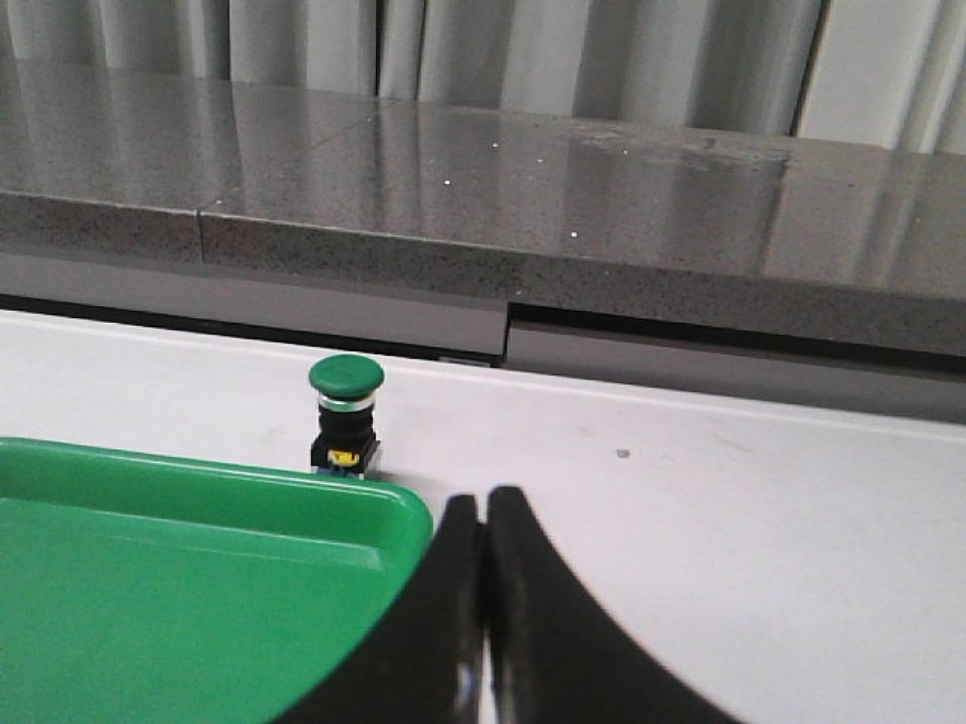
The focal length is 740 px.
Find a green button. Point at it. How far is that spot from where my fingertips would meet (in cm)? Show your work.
Where the fingertips would meet: at (497, 548), depth ≈ 11.7 cm
Green button: at (343, 376), depth ≈ 37.7 cm
Forward = object depth − fingertip depth = 37.7 − 11.7 = 26.0 cm
Right of the fingertips ≈ -7.1 cm
Down from the fingertips ≈ -1.6 cm
Total distance = √(forward² + right² + down²) = √(26.0² + (-7.1)² + (-1.6)²) = 27.0 cm
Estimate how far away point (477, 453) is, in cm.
45.7
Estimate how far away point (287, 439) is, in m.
0.46
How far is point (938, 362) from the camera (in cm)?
52.3
